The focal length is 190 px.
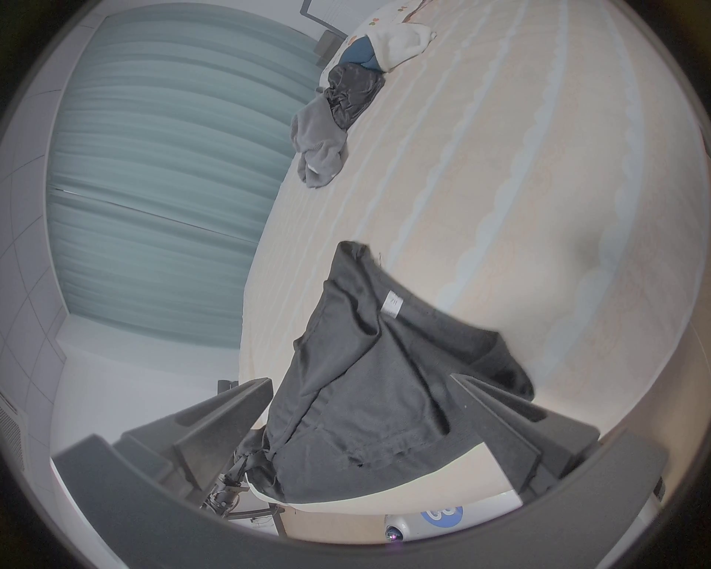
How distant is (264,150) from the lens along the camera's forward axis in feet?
3.743

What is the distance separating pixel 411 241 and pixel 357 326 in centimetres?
9.6

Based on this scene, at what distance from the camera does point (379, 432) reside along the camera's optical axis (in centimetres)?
13.6

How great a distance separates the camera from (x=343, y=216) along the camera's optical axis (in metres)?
0.287

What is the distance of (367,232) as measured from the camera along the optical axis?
0.756ft

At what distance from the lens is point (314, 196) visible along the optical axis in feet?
1.416

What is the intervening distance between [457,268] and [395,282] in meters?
0.062

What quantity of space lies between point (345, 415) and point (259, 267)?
3.186 ft

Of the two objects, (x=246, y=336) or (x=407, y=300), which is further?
(x=246, y=336)

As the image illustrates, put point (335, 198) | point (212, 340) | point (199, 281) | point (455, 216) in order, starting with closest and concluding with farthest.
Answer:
1. point (455, 216)
2. point (335, 198)
3. point (199, 281)
4. point (212, 340)

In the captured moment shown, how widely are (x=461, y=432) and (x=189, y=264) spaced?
6.784ft

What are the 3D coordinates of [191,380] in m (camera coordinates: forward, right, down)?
(1.711, -1.961, 1.144)

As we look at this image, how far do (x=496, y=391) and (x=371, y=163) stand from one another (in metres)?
0.299

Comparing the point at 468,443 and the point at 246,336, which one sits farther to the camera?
the point at 246,336

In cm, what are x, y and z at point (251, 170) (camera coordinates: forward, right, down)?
(119.6, -77.3, -84.6)

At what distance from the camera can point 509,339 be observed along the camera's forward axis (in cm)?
9.2

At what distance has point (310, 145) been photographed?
12.89 inches

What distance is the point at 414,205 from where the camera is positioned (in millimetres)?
177

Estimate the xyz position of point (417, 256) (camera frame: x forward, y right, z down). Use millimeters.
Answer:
(164, 54, -25)

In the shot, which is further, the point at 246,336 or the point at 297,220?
the point at 246,336

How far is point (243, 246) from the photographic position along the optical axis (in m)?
1.526

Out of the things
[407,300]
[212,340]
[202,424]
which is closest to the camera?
[202,424]

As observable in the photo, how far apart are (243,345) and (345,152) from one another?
1.041m
